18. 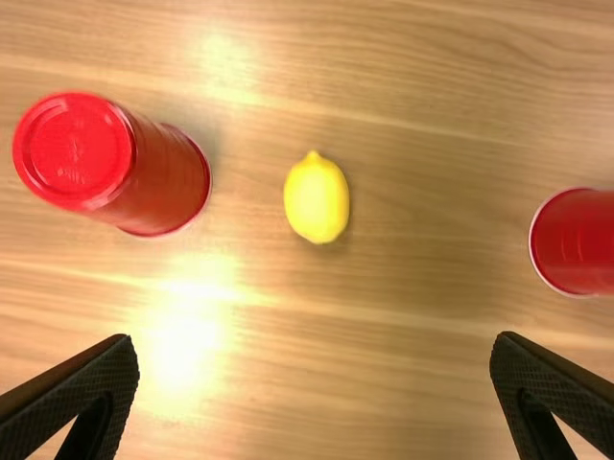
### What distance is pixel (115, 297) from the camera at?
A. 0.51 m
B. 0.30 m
B. 0.30 m

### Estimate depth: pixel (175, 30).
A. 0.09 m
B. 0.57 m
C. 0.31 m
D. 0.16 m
C. 0.31 m

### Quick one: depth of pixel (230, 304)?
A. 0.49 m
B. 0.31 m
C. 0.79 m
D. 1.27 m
B. 0.31 m

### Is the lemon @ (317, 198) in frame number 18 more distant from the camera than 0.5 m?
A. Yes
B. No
B. No

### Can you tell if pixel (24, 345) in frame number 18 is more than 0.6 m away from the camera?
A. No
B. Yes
A. No

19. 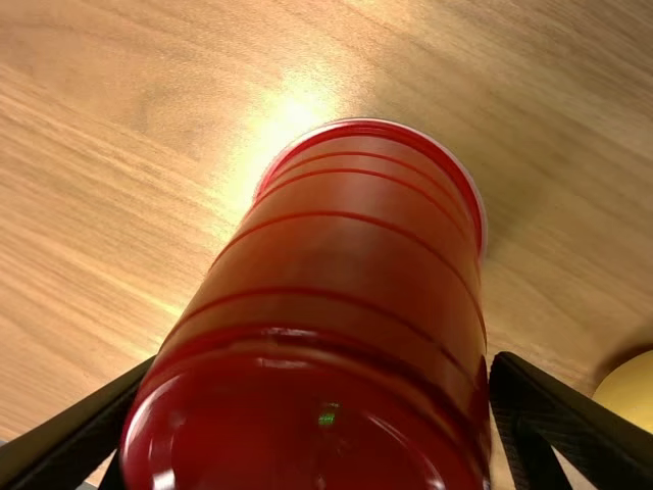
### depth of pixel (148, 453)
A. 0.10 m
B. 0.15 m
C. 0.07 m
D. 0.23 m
C. 0.07 m

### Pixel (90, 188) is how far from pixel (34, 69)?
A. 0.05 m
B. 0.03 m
A. 0.05 m

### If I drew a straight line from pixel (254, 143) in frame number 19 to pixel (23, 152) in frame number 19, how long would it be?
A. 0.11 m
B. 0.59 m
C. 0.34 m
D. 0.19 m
A. 0.11 m

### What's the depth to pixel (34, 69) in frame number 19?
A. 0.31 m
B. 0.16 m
B. 0.16 m

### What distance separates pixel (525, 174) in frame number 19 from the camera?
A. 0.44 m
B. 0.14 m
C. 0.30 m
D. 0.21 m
B. 0.14 m

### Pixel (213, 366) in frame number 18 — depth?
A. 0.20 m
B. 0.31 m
B. 0.31 m

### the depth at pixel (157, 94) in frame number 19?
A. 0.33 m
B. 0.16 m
B. 0.16 m

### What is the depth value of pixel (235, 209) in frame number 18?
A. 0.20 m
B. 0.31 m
B. 0.31 m

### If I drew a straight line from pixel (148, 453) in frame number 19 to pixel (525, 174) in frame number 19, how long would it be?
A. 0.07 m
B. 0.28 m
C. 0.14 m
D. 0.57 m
C. 0.14 m

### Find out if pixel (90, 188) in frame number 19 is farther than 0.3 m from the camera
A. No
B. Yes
A. No

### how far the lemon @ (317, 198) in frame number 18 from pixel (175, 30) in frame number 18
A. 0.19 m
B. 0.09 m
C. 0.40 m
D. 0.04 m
A. 0.19 m

